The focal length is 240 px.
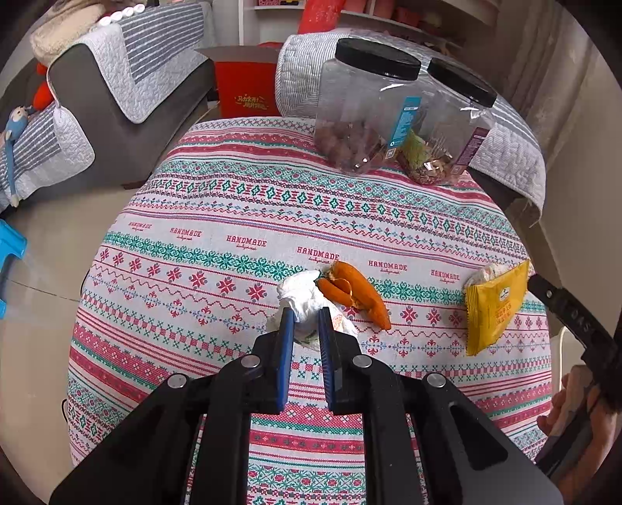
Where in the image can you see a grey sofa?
(97, 111)

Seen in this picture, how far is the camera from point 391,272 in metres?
0.228

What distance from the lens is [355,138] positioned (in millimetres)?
243

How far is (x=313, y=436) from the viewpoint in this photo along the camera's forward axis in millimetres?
154

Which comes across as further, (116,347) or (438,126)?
(438,126)

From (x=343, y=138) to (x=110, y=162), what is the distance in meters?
0.645

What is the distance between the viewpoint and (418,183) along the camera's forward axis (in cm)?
29.5

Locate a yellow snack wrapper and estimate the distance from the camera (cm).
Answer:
(494, 311), 18.9 cm

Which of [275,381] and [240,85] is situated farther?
[240,85]

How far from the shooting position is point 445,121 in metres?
0.213

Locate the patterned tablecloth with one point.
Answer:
(233, 218)

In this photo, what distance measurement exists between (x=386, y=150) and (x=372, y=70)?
115 millimetres

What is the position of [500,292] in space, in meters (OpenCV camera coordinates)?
(0.202, 0.037, 0.188)

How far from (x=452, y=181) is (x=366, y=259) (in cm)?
20.3

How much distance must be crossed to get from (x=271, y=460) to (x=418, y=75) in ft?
1.335

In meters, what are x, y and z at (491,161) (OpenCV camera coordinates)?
(0.341, -0.177, 0.318)

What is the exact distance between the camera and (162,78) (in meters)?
0.457

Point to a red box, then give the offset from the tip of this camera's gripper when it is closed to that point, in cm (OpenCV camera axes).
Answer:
(245, 93), offset (-18.2, -52.2, 44.8)

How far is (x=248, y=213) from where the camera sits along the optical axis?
0.800ft

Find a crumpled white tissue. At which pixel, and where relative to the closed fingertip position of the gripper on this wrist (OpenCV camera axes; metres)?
(301, 297), offset (-0.002, -0.014, -0.008)

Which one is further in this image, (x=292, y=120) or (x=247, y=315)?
(x=292, y=120)

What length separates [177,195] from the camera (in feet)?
0.856
